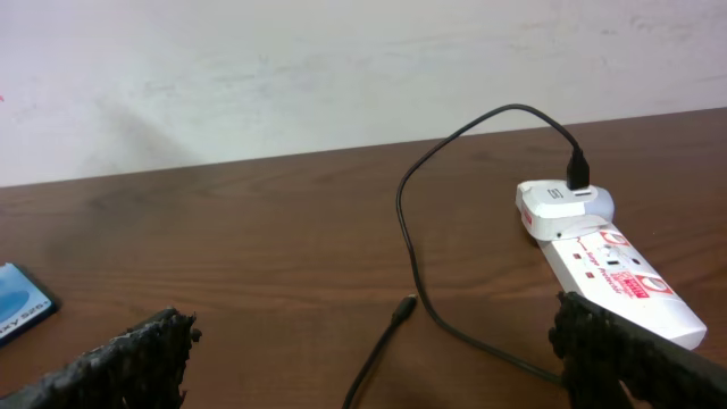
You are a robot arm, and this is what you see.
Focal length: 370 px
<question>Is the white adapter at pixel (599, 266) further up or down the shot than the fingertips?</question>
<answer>up</answer>
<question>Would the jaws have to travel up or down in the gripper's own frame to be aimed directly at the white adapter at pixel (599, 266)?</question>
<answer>down</answer>
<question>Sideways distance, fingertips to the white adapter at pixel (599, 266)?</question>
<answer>right 0.186m</answer>
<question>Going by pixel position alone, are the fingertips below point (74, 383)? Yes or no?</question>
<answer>no</answer>
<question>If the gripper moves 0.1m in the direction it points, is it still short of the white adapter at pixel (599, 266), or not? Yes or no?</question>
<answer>yes</answer>
